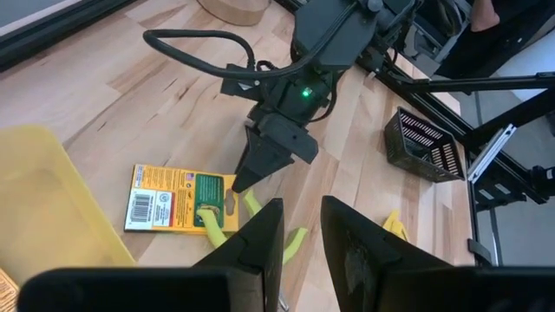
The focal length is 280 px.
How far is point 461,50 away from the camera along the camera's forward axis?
2.098 metres

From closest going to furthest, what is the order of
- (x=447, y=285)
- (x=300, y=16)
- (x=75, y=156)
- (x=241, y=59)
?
(x=447, y=285) < (x=300, y=16) < (x=75, y=156) < (x=241, y=59)

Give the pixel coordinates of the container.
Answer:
[43,208]

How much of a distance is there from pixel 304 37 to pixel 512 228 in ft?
9.596

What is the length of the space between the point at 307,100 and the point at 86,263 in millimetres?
260

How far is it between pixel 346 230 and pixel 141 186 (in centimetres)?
27.9

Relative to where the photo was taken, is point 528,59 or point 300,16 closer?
point 300,16

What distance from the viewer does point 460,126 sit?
28.27 inches

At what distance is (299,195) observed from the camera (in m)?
0.399

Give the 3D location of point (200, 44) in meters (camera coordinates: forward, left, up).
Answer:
(0.447, 0.126, 0.183)

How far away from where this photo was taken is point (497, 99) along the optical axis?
10.190 ft

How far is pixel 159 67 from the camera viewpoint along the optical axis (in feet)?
1.281

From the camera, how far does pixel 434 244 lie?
48.2 centimetres

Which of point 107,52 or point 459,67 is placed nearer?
point 107,52

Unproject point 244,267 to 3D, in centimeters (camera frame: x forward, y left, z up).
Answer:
(5.7, 0.7, -2.2)

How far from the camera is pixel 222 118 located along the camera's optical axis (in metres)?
0.400

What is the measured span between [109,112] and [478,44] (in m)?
2.472

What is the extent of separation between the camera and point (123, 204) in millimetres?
289
